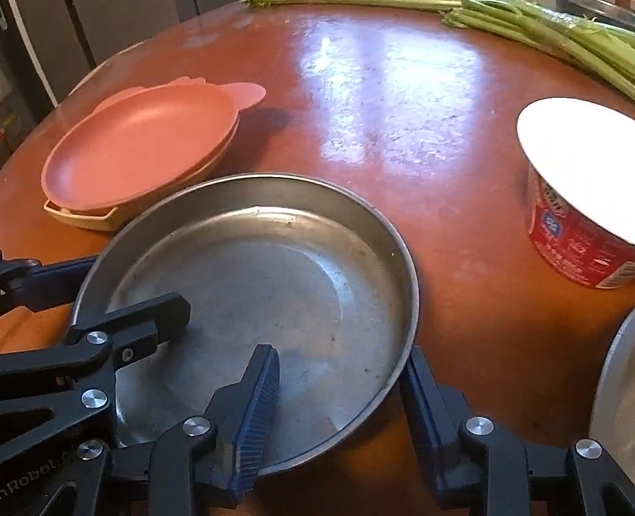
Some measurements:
Between the shallow steel plate at (259,281) and pixel (359,372), the one more in the foreground is pixel (359,372).
Taking depth into account, pixel (171,242) and the shallow steel plate at (259,281) are 5 centimetres apart.
The estimated depth of pixel (421,229) from the camera is 18 centimetres.
Straight-line distance, pixel (306,38) to pixel (496,227): 33 centimetres.
Between pixel (131,23) and pixel (421,229), the distance is 108 centimetres.
Of pixel (396,306) and pixel (306,38), the one farther from the camera is pixel (306,38).
